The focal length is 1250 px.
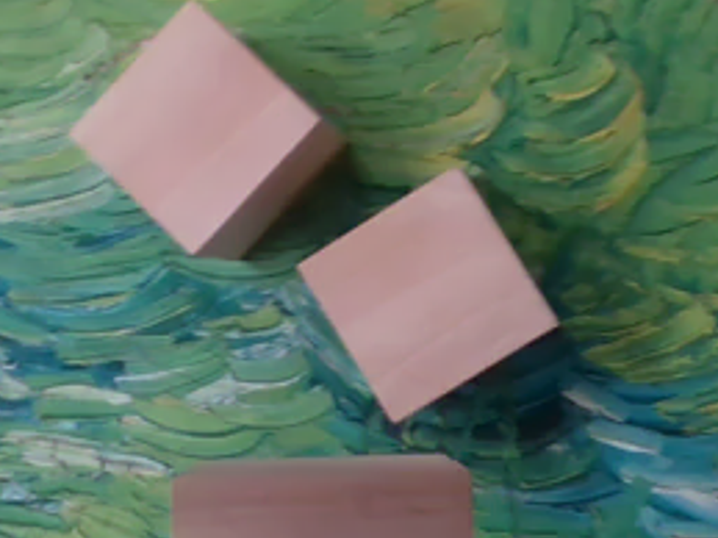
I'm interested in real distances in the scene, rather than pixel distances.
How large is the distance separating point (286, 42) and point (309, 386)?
12.5cm

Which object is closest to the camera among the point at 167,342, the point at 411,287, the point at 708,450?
the point at 411,287

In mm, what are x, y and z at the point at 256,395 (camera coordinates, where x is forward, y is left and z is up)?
(453, 37, -46)

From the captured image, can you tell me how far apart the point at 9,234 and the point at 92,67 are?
7.0 cm

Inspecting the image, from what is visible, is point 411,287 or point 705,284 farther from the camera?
point 705,284

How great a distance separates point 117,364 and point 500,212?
0.494 feet

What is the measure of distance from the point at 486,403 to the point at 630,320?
0.058m

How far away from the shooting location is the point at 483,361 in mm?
386

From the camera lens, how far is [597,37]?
1.437 ft

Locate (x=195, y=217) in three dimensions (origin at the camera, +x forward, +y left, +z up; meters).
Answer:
(0.397, 0.052, 0.016)

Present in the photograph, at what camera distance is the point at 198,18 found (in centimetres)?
39.8

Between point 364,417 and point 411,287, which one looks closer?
point 411,287

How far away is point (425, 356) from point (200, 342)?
104 mm

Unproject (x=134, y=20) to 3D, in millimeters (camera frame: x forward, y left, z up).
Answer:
(462, 83, 92)

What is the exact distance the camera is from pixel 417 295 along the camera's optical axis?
1.275ft

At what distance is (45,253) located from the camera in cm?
46.5

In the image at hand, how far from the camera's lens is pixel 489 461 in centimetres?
44.1

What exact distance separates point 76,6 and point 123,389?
14.3 cm

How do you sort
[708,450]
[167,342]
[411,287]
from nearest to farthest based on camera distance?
1. [411,287]
2. [708,450]
3. [167,342]

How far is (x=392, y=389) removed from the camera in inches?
15.34

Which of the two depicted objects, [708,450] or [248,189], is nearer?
[248,189]

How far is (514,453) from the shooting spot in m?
0.440

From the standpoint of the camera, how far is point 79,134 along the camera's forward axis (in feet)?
1.326
